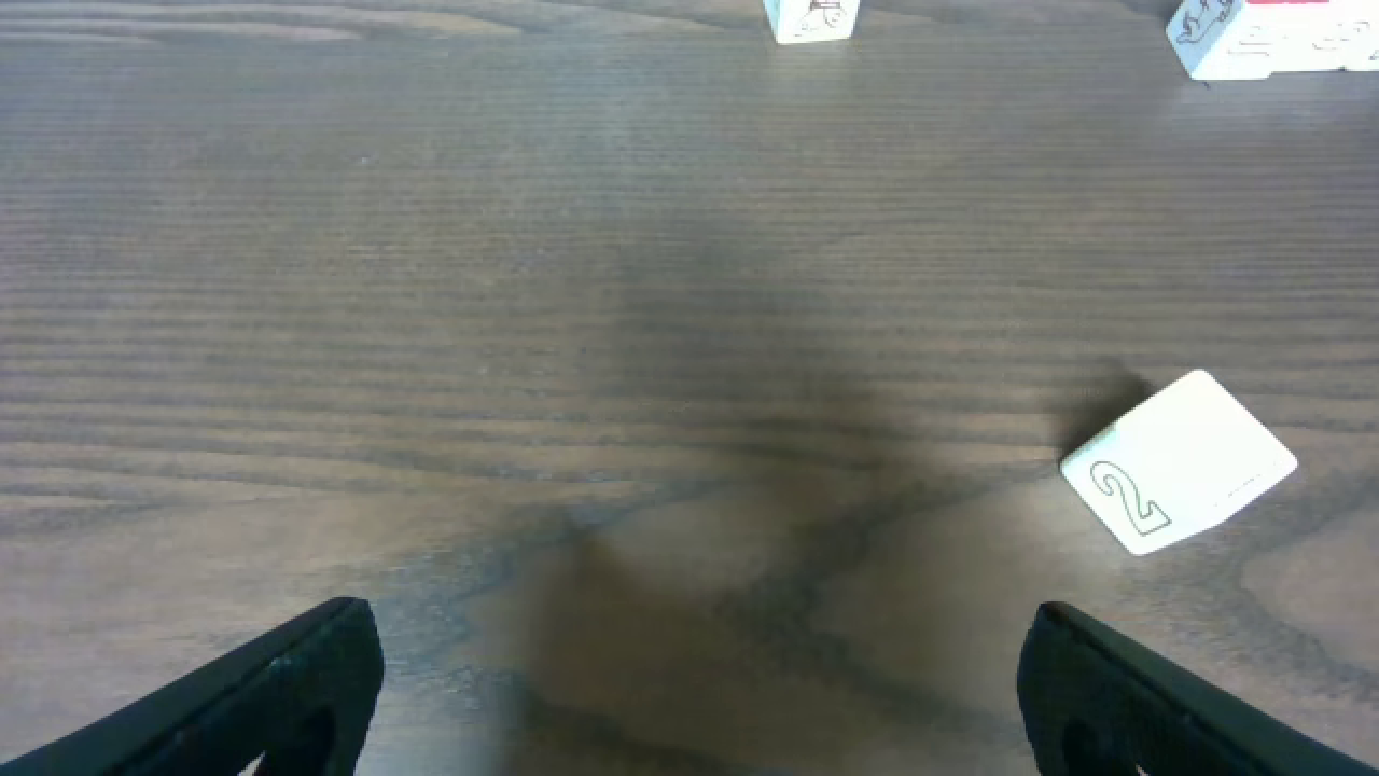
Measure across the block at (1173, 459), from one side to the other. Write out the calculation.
Actual size ~ 3.0 cm
Edges: (1137, 409), (1219, 522)
Apparent size = sqrt((1219 - 1137)**2 + (522 - 409)**2) = 140 px
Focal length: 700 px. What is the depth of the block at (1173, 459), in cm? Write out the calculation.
Distance from the camera = focal length * actual size / apparent size = 700 * 3.0 / 140 = 15.0 cm
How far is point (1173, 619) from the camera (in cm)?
17.3
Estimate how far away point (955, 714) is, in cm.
16.3
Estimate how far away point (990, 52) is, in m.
0.26
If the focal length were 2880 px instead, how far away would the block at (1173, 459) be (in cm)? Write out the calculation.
Distance from the camera = focal length * actual size / apparent size = 2880 * 3.0 / 140 = 61.7 cm
